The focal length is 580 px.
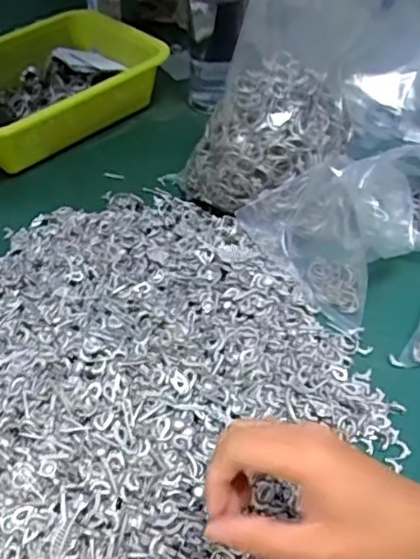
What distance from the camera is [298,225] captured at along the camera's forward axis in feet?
1.831

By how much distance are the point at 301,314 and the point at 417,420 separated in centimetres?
12.6

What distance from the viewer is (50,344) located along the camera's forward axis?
1.435 ft

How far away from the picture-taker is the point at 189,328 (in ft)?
1.545

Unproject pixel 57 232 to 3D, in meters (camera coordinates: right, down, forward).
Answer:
(-0.150, -0.046, 0.564)

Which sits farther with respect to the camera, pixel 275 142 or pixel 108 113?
pixel 108 113

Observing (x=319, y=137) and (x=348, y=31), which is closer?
(x=319, y=137)

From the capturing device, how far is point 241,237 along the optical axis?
531mm

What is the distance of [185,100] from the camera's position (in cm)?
78.2

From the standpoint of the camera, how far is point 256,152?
0.528 meters

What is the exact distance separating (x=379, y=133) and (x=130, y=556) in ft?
1.826

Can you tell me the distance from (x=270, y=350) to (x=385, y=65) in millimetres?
483

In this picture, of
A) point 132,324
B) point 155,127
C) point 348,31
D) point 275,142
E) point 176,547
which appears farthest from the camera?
point 155,127

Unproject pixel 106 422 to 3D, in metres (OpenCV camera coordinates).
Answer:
(-0.072, 0.099, 0.391)

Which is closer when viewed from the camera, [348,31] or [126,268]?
[126,268]

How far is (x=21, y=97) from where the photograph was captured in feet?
2.441

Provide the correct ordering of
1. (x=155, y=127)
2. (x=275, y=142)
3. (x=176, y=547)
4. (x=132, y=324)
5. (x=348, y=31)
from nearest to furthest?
(x=176, y=547) → (x=132, y=324) → (x=275, y=142) → (x=348, y=31) → (x=155, y=127)

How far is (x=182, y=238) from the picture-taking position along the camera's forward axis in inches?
21.58

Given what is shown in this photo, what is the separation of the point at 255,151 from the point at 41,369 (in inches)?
10.58

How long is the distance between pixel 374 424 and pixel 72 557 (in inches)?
9.01

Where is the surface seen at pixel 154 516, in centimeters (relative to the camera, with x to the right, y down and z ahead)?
(-3.5, 15.1, 35.6)

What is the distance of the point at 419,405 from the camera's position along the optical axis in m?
0.440

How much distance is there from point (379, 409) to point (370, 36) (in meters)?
0.471
